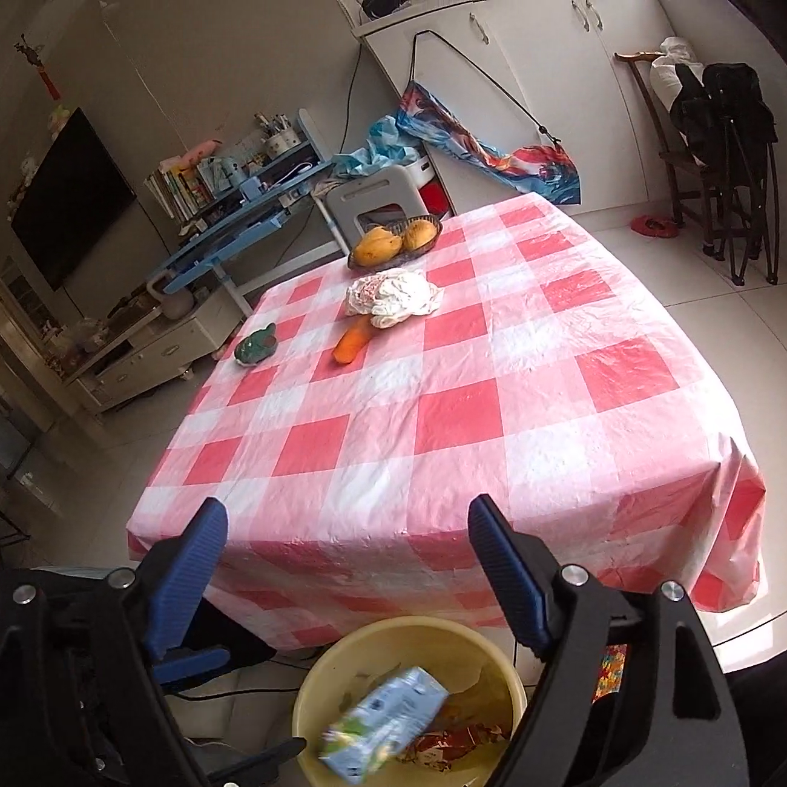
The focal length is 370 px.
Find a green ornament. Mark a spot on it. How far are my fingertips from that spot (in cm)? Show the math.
Where the fingertips would meet: pixel (350, 509), depth ≈ 12.9 cm
Green ornament: pixel (257, 345), depth ≈ 42.3 cm
Ahead = object depth - fingertip depth = 42.3 - 12.9 = 29.4 cm
Right of the fingertips ≈ -10.6 cm
Down from the fingertips ≈ -10.7 cm
Total distance = √(ahead² + right² + down²) = √(29.4² + (-10.6)² + (-10.7)²) = 33.0 cm
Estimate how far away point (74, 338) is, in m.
2.025
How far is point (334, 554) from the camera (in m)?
0.211
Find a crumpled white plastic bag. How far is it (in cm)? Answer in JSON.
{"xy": [396, 300], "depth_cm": 31.9}
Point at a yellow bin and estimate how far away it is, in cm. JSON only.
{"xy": [324, 678], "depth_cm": 29.6}
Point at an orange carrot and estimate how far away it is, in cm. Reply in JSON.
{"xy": [351, 342], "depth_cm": 34.0}
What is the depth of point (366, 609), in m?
0.307
